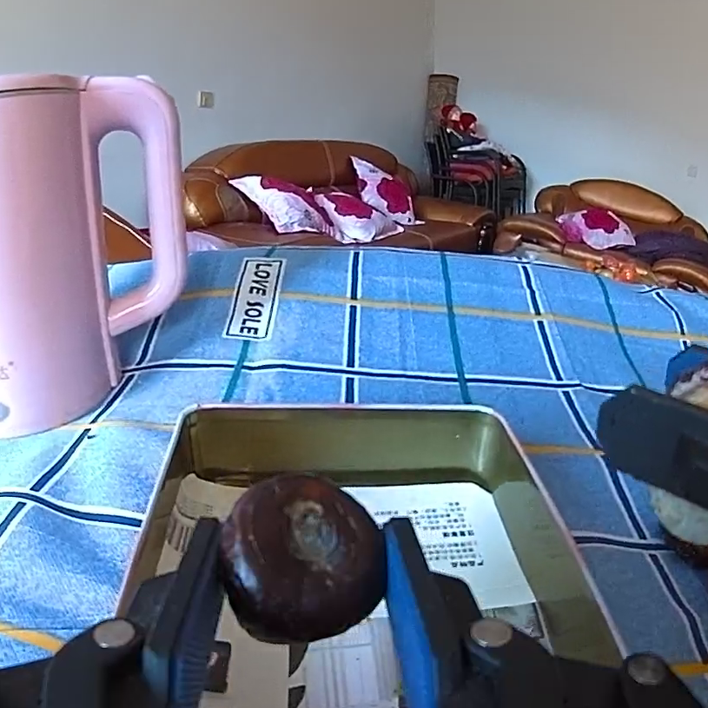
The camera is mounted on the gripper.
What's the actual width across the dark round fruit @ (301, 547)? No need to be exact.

Something like 3 cm.

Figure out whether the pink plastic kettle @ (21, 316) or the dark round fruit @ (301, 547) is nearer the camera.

The dark round fruit, I think.

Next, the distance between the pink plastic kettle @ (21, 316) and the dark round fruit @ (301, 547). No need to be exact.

They're about 25 cm apart.

